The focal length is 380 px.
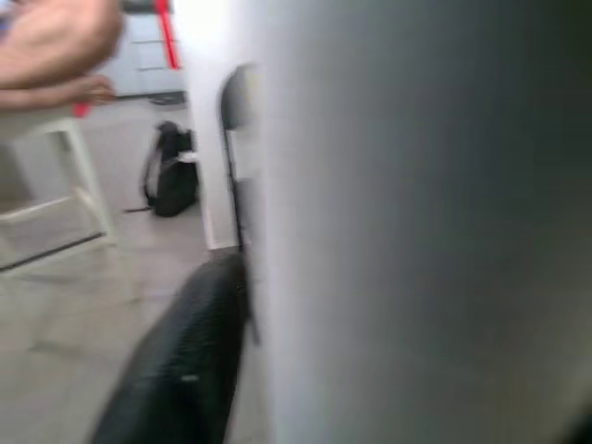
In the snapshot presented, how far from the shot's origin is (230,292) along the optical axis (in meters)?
0.082

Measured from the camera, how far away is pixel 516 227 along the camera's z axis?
71mm

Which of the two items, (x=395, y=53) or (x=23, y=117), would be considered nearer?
(x=395, y=53)

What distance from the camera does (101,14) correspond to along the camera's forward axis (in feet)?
2.638

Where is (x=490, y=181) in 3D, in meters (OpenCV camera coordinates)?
(0.036, -0.007, 0.069)

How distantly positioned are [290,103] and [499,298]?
0.189ft

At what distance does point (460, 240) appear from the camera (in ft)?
0.246

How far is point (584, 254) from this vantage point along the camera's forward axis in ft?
0.234

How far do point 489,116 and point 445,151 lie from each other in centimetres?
1.2

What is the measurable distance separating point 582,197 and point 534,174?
0.010 metres

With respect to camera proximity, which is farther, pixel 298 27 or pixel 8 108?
pixel 8 108

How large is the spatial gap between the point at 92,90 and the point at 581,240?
0.997 m

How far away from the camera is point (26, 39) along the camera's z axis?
2.631ft

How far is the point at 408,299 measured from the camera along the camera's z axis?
0.081 m

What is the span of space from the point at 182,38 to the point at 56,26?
283 millimetres

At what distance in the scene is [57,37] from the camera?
0.801 m

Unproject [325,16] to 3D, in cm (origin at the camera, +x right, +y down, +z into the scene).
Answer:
(0.5, -3.4, 6.2)

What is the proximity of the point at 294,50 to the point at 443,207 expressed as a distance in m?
0.041

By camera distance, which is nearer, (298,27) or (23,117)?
(298,27)

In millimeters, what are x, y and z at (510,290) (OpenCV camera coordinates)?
(43, 15, 76)

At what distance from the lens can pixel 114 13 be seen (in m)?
0.814
